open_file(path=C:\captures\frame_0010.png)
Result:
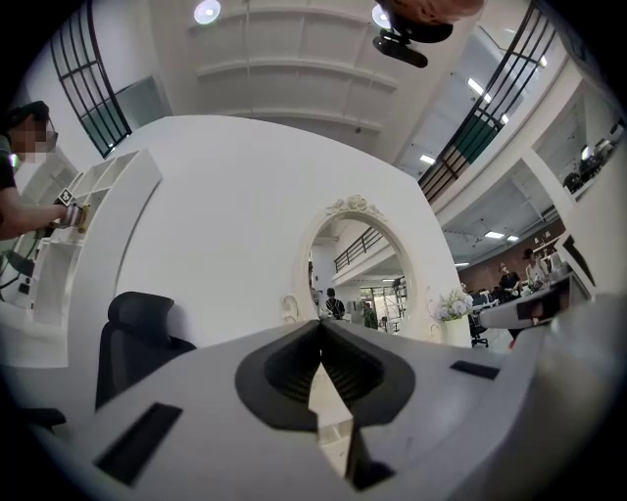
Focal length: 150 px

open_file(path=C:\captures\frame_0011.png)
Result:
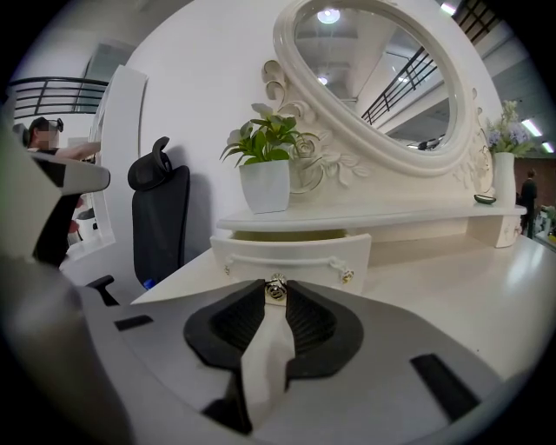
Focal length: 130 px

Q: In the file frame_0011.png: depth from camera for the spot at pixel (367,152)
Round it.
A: 20 cm
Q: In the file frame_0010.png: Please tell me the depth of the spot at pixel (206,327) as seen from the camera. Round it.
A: 42 cm
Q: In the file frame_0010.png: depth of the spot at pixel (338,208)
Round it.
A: 61 cm
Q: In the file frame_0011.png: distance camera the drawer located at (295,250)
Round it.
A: 12 cm
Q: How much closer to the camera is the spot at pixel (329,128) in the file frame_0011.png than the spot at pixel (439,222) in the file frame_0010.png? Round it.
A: 223 cm
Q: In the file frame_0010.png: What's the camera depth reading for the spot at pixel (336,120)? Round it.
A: 352 cm
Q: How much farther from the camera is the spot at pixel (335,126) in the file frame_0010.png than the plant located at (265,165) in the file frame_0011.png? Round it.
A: 351 cm
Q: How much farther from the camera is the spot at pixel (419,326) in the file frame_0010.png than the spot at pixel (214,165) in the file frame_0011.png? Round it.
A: 9 cm
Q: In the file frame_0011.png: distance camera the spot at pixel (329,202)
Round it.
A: 25 cm
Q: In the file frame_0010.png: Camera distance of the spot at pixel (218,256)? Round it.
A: 54 cm
